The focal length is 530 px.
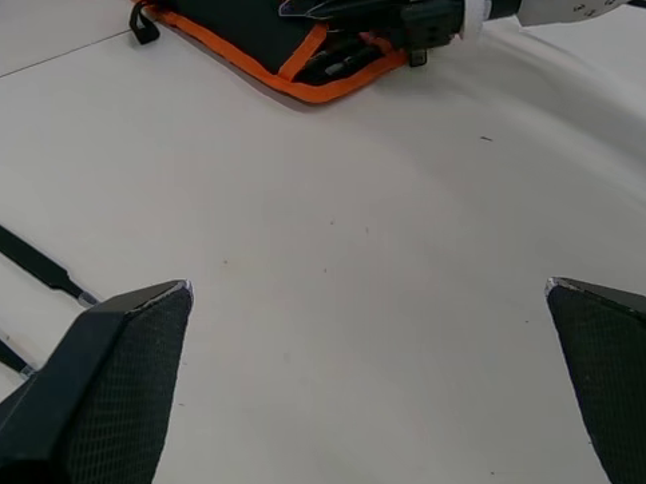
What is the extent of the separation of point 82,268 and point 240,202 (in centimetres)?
8.0

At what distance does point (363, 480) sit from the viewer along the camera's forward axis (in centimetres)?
18.8

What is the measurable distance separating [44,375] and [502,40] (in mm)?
425

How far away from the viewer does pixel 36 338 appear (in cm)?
21.1

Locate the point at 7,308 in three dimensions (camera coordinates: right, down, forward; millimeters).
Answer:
(-132, 28, 219)

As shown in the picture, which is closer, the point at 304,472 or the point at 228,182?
the point at 304,472

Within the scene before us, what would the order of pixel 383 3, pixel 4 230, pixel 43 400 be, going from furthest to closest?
pixel 383 3 → pixel 4 230 → pixel 43 400

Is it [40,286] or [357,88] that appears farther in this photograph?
[357,88]

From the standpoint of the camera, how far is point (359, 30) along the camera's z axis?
335mm

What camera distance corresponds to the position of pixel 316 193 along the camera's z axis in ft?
0.913

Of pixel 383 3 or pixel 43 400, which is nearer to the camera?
pixel 43 400

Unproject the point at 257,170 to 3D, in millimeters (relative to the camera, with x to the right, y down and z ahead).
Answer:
(-35, -38, 284)

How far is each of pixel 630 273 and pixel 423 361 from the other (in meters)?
0.131

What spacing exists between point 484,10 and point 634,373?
0.287 meters

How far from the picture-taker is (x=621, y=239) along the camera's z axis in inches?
11.18

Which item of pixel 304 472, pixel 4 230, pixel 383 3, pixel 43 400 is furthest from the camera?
pixel 383 3

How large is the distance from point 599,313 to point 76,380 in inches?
3.00

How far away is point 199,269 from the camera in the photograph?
0.241m

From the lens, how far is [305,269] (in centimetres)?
24.5

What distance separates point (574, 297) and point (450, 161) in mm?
227

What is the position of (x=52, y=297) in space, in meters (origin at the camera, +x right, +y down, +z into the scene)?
(-0.115, 0.024, 0.224)

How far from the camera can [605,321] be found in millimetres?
81

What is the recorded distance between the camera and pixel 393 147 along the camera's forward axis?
310mm
